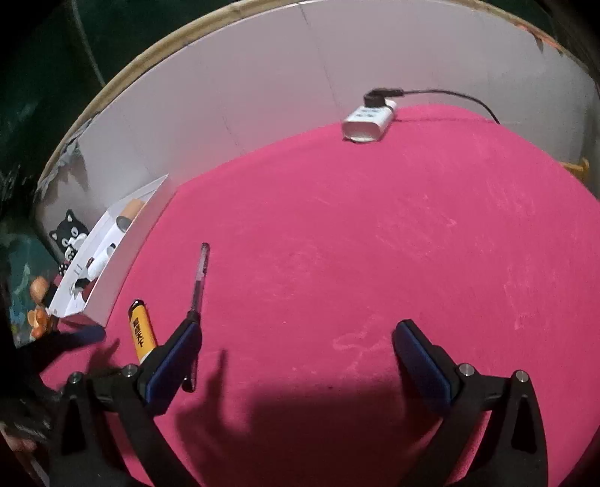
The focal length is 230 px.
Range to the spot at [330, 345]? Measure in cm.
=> 12.7 cm
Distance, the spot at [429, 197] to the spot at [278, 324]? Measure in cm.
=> 16.1 cm
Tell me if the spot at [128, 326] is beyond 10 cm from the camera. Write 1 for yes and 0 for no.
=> 1
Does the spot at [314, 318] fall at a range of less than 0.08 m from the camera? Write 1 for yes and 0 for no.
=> 0
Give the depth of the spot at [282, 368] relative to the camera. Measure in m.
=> 0.127 m
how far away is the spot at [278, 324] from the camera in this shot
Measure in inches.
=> 5.8 in
